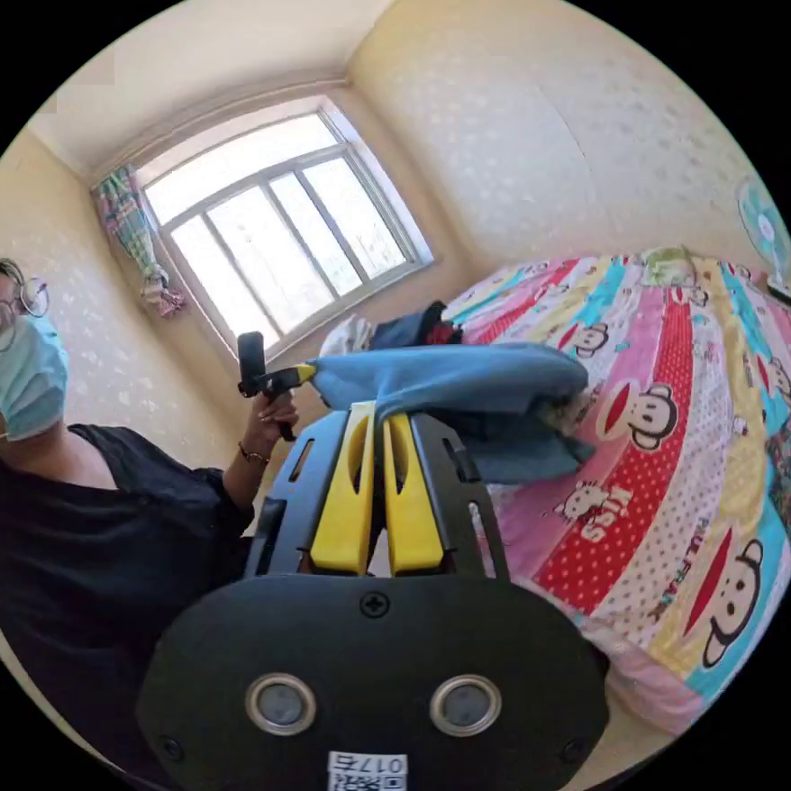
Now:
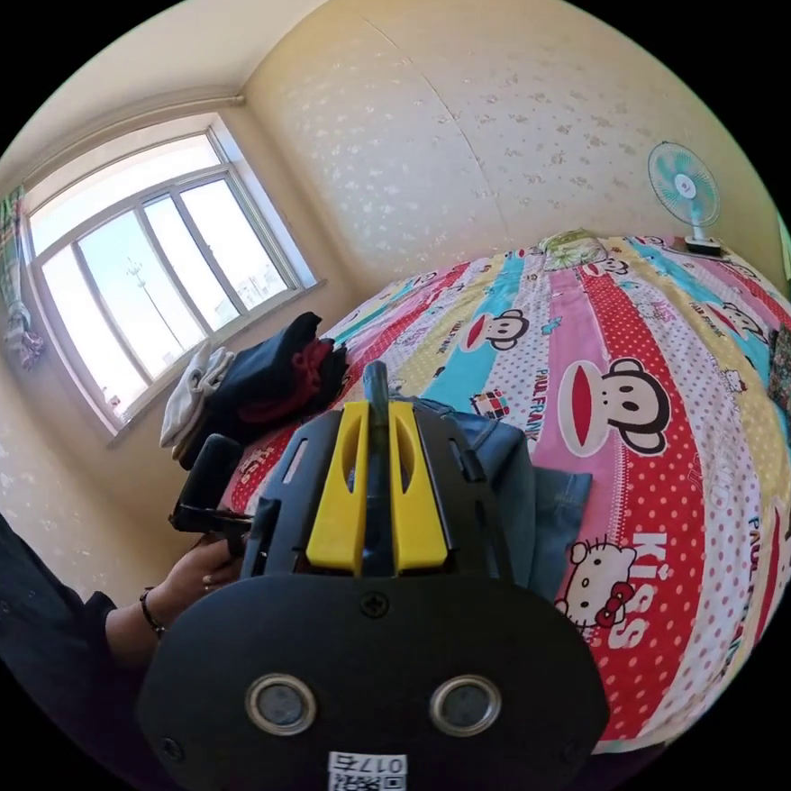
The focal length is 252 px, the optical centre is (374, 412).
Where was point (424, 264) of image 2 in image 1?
[536, 253]
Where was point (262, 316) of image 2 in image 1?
[386, 287]
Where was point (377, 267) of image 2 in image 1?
[492, 249]
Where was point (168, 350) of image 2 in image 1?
[299, 310]
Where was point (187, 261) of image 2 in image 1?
[316, 233]
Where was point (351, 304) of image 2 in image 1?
[466, 283]
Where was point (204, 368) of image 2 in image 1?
[354, 336]
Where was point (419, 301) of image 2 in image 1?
[528, 294]
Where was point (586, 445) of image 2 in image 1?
[607, 433]
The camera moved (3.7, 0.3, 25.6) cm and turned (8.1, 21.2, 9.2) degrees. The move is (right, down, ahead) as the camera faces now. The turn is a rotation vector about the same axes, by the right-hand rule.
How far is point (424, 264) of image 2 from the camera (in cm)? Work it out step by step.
Same point in image 1: (536, 253)
Lens distortion: too large to triangulate
Depth ≈ 158.7 cm
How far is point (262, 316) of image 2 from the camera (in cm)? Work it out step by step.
Same point in image 1: (386, 287)
Lens distortion: too large to triangulate
Depth ≈ 163.4 cm
